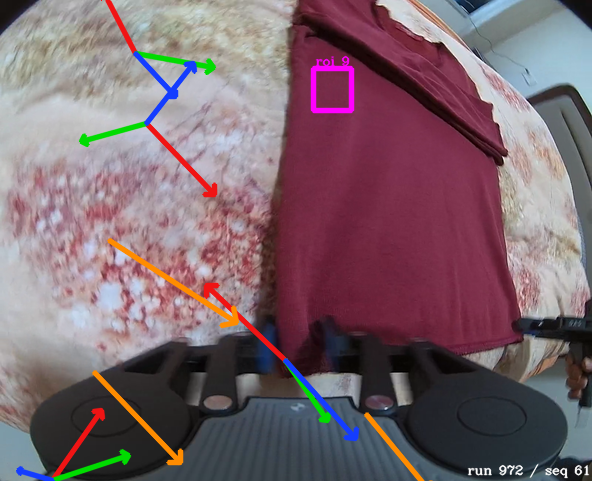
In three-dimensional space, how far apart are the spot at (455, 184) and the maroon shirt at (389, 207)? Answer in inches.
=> 4.9 inches
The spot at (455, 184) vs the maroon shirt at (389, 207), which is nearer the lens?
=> The maroon shirt at (389, 207)
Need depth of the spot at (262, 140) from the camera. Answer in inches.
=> 7.7 inches
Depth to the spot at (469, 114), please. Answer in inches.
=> 12.7 inches
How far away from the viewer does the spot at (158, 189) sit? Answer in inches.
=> 5.9 inches
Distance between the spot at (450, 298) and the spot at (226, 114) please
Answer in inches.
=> 9.2 inches
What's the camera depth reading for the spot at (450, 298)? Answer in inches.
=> 8.4 inches
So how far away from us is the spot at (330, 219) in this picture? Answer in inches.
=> 7.1 inches
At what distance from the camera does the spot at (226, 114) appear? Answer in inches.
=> 7.0 inches
